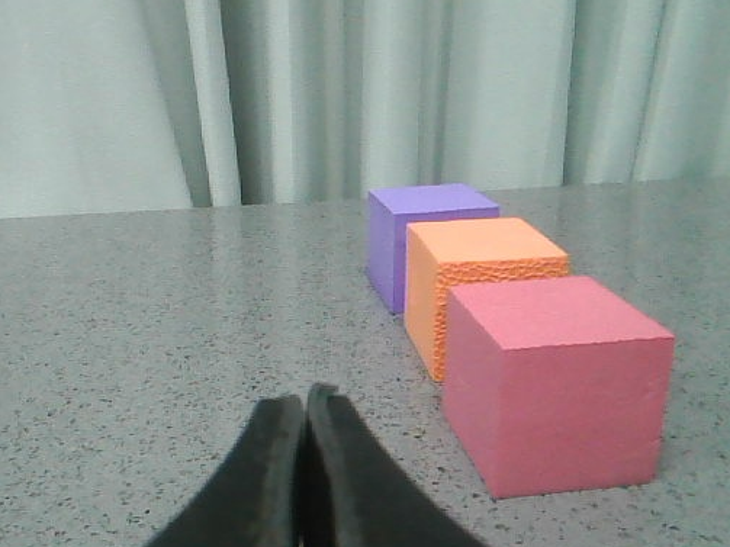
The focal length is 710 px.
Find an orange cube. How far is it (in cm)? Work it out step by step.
Pixel: (466, 251)
Edges: (405, 318), (522, 220)
Apparent span = sqrt((522 - 405)**2 + (318 - 220)**2) = 153 px
Real span ~ 7.6 cm
Distance from the camera = focal length * real span / apparent span = 710 * 7.6 / 153 = 35.3 cm
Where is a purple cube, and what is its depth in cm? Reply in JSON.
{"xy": [395, 208], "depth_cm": 39.9}
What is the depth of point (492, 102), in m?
0.656
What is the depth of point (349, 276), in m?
0.469
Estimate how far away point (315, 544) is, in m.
0.098
